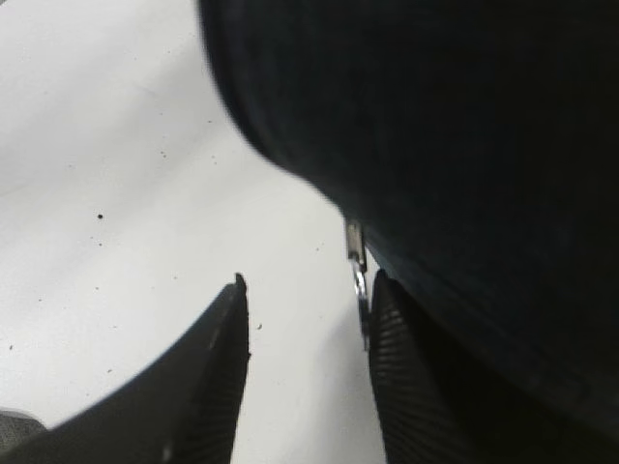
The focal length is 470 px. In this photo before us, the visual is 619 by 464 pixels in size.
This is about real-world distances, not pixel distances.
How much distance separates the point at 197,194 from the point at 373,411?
0.140 meters

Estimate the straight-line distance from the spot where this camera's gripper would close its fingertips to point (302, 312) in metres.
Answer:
0.065

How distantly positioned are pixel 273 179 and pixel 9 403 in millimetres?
153

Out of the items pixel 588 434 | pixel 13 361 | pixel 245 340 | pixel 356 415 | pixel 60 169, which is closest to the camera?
pixel 588 434

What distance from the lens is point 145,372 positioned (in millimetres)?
81

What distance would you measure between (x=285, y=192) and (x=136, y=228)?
0.083m

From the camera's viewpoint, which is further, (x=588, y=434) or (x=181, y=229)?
(x=181, y=229)

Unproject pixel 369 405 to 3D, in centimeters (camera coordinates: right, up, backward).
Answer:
(1.9, -6.3, -15.8)

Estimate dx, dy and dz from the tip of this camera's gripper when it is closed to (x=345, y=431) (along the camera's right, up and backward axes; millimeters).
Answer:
(12, -45, -34)

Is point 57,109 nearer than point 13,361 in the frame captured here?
No

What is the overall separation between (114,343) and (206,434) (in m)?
0.147

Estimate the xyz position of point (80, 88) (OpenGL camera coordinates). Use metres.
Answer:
(-0.170, 0.093, -0.353)

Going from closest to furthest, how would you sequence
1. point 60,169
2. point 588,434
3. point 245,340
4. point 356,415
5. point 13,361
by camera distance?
point 588,434 → point 245,340 → point 356,415 → point 13,361 → point 60,169

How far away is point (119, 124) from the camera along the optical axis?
0.307 metres

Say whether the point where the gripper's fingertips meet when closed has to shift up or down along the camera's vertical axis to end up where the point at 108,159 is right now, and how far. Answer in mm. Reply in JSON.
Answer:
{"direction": "up", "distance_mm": 59}

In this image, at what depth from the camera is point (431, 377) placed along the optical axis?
0.077 meters

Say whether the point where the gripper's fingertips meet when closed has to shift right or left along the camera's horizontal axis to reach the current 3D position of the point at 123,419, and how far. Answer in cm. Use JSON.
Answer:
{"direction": "left", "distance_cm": 2.5}

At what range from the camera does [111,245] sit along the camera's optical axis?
24.5 cm

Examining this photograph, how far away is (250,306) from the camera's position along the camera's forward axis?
0.195 metres

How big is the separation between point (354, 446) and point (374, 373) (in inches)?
2.07

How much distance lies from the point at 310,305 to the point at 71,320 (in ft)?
0.394

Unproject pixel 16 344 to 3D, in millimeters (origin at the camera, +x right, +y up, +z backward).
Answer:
(-140, -62, -228)

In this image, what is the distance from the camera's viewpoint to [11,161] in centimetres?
32.7

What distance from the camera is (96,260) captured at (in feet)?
0.795

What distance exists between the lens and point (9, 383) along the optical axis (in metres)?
0.215

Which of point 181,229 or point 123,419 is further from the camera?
point 181,229

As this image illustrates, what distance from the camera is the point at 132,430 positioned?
0.209 feet
